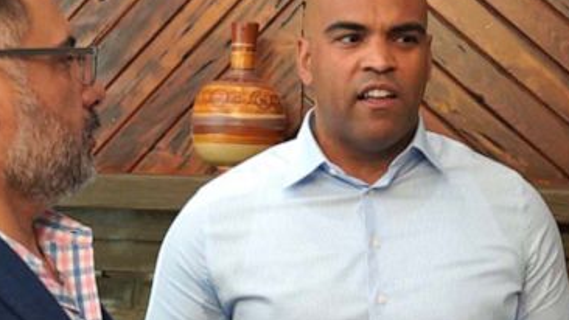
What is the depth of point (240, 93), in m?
2.840
